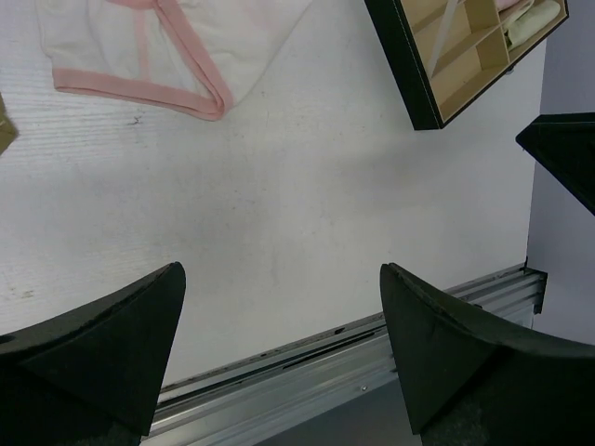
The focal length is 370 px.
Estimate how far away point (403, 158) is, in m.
0.528
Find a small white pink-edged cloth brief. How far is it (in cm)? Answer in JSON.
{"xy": [189, 56], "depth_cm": 36.1}
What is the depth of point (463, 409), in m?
0.076
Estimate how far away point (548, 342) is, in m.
0.070
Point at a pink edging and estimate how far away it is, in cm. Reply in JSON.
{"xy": [71, 81], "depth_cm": 31.7}
